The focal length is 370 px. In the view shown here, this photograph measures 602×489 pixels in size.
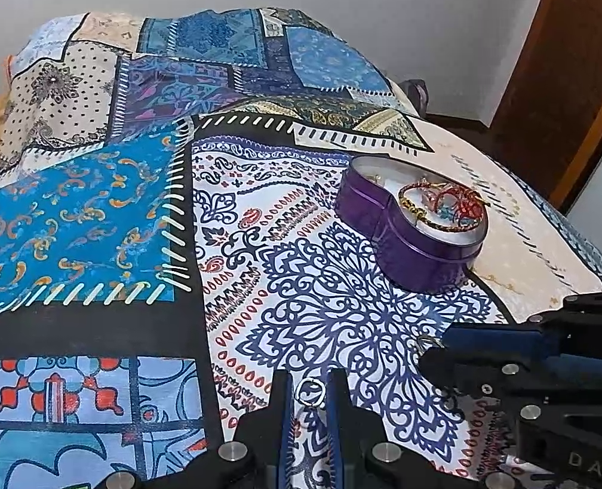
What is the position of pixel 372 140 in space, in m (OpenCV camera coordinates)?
(0.066, -0.097, 0.327)

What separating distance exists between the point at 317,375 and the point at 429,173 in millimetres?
171

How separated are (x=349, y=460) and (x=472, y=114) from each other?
2.387m

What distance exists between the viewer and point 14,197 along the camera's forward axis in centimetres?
19.5

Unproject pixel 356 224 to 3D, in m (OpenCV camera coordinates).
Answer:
(0.034, -0.013, 0.224)

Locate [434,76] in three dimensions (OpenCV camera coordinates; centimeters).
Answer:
(70.3, -92.5, 174.7)

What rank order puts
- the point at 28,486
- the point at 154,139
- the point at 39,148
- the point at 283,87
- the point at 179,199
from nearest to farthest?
1. the point at 28,486
2. the point at 179,199
3. the point at 154,139
4. the point at 39,148
5. the point at 283,87

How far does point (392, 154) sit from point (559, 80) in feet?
6.057

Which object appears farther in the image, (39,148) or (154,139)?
(39,148)

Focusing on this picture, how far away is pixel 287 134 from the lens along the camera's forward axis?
290 millimetres

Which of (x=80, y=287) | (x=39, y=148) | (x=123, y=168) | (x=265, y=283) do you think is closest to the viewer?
(x=80, y=287)

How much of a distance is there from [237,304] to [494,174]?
318 millimetres

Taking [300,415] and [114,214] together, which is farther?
[114,214]

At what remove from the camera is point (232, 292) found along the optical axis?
181 millimetres

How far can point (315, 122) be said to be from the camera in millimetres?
314

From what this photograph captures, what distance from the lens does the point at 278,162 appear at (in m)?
0.261

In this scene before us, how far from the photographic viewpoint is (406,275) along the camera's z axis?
0.190 m

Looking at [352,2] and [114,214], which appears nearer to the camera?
[114,214]

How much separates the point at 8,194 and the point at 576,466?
32.0cm

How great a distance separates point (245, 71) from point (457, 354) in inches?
23.75

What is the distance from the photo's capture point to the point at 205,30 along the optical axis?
0.646m

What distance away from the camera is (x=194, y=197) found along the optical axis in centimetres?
21.7

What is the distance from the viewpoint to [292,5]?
4.194 feet
